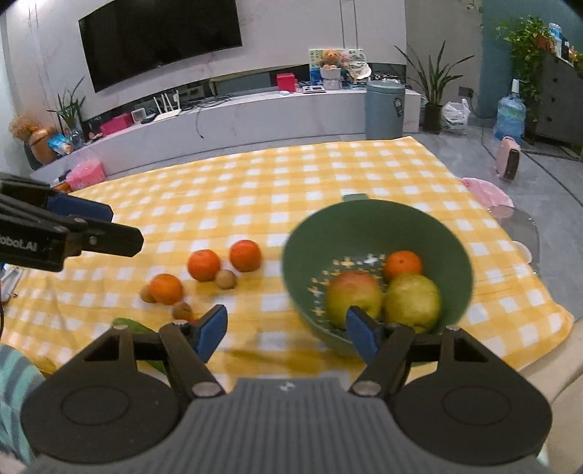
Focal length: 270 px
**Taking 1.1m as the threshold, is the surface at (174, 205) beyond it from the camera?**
no

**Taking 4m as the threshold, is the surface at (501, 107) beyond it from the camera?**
no

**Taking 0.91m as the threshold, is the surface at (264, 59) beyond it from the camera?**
yes

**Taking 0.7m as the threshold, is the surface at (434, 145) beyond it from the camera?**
yes

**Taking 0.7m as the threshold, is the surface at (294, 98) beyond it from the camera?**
yes

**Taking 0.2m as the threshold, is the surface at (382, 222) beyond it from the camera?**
yes

